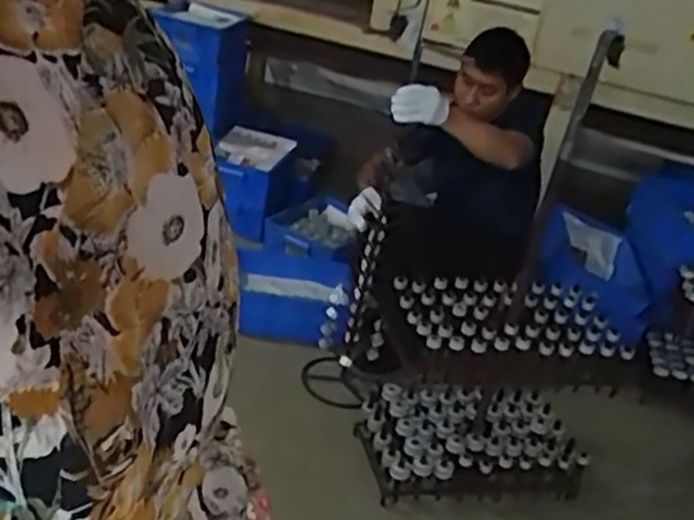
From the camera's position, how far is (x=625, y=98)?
262.3 cm

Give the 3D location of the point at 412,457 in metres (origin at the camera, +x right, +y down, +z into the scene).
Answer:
(0.143, 0.436, 1.706)

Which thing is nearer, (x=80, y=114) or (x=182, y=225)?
(x=80, y=114)

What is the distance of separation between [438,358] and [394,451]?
26.5cm

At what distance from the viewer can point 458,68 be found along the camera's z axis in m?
2.163

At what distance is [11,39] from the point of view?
149 mm

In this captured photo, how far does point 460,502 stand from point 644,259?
119.2 cm

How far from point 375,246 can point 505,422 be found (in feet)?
1.786

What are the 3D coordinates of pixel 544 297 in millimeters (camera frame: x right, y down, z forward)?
(457, 87, 1816)

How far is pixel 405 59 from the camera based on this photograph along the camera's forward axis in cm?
273.1

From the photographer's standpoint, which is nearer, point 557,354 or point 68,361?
point 68,361

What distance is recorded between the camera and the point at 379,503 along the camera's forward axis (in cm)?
176.2

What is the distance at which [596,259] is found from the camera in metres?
2.720

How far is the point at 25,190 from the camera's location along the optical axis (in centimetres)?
14.8

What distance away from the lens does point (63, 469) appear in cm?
16.0

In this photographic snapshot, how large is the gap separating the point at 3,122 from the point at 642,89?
107.25 inches

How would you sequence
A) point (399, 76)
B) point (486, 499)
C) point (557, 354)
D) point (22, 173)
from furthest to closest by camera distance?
point (399, 76), point (486, 499), point (557, 354), point (22, 173)

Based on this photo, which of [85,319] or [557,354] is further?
[557,354]

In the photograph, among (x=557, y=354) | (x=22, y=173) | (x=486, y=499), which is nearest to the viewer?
(x=22, y=173)

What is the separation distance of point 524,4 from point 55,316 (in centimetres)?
265.0

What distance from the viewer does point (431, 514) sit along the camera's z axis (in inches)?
69.97

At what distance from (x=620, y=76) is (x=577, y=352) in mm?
1344

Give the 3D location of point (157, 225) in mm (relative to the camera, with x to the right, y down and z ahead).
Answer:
(-43, -8, 172)
